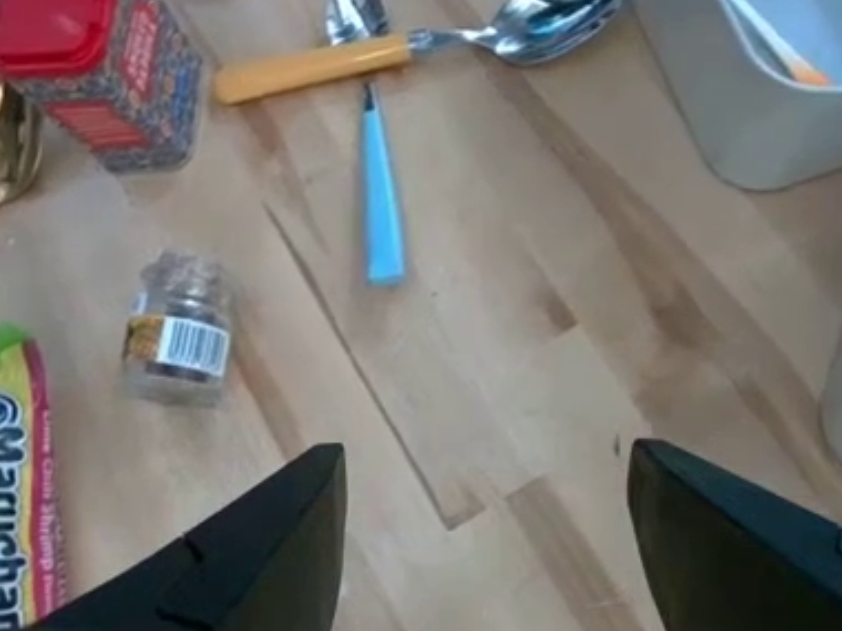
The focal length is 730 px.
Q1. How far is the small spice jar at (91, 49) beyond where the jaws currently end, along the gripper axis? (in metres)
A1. 0.194 m

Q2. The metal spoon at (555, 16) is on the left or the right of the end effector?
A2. Right

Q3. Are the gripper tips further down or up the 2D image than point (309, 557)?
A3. Up

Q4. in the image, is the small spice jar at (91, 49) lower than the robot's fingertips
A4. No

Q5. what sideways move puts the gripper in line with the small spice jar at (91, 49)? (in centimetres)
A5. 13.9 cm left

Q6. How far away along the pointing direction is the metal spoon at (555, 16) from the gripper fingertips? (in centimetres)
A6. 24.6 cm

